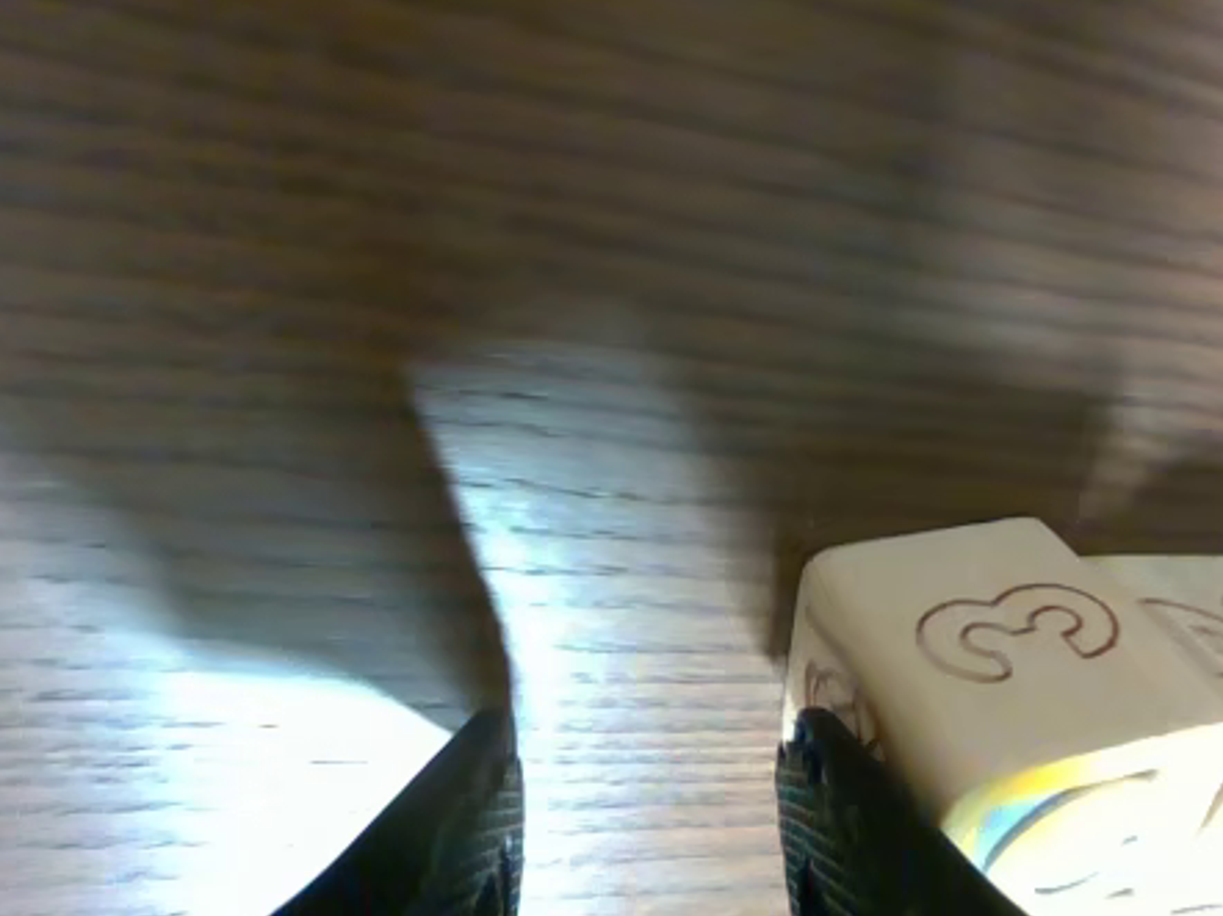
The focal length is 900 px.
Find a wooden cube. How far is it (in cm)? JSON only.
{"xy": [978, 648], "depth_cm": 8.3}
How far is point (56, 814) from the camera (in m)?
0.088
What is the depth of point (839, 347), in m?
0.082
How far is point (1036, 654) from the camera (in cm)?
8.3
